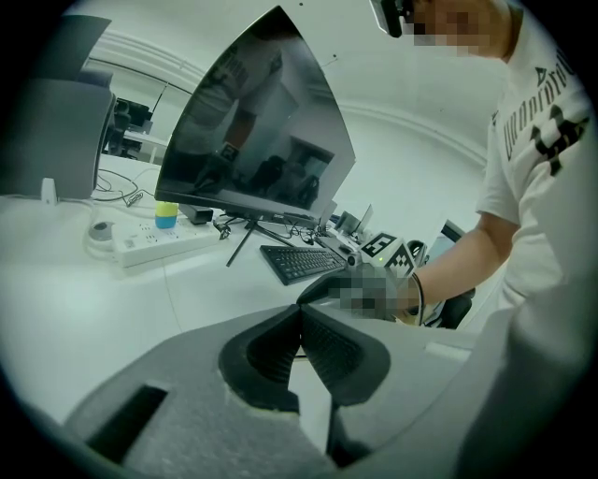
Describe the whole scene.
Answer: A wide, rounded view shows a white desk in a bright room, with a tilted dark screen, a black keyboard, a white power strip and some cables. A person in a white short-sleeved shirt with dark lettering stands on the right, reaching toward the desk. Black ridged gripper fingers are at the bottom of the view.
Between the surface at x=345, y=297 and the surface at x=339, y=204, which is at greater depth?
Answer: surface at x=339, y=204
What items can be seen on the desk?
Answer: Monitor, keyboard, power strip, cables, a small blue and yellow item, black-and-white patterned markers
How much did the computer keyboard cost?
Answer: The photo doesn't show what the keyboard cost.
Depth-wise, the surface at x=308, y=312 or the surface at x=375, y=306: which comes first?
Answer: surface at x=308, y=312
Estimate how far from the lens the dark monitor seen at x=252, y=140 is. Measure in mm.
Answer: 220
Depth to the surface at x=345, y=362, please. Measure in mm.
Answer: 54
